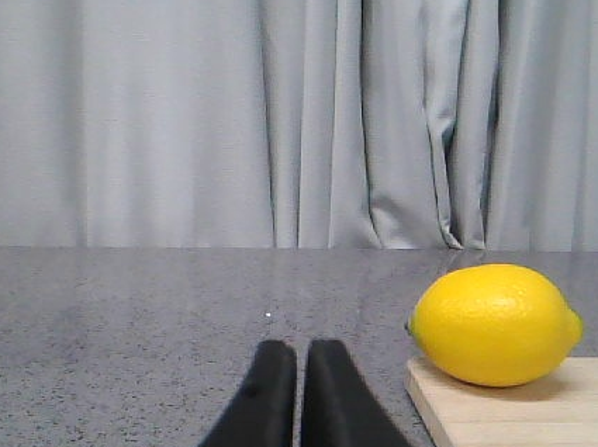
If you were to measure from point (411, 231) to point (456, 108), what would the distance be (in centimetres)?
13.9

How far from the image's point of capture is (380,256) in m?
0.71

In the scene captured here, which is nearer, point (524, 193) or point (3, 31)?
point (3, 31)

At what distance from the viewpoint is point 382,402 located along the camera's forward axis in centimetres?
40.6

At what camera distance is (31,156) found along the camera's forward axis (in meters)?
0.68

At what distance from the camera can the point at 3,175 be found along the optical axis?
2.232 ft

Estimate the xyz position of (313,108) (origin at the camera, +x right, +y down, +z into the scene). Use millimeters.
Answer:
(14, -117, 699)

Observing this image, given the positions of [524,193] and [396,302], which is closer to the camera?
[396,302]

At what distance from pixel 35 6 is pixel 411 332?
0.48 meters

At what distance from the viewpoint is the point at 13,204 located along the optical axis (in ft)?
2.26

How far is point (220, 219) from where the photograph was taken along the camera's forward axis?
722mm

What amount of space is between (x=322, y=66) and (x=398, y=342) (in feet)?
1.02

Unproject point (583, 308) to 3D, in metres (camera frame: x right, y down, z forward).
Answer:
(0.239, 0.071, 0.589)

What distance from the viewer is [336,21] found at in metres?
0.68

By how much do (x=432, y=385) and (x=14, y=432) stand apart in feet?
0.72

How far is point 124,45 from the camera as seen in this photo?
68.9 centimetres

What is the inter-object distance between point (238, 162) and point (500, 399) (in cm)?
40.6

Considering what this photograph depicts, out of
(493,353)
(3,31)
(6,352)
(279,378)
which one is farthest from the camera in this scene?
(3,31)

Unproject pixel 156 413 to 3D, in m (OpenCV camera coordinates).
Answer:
(-0.077, 0.104, 0.385)

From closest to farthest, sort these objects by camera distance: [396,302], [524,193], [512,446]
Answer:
[512,446] < [396,302] < [524,193]

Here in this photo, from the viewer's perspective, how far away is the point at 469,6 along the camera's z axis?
0.69 meters

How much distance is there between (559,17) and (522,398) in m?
0.49
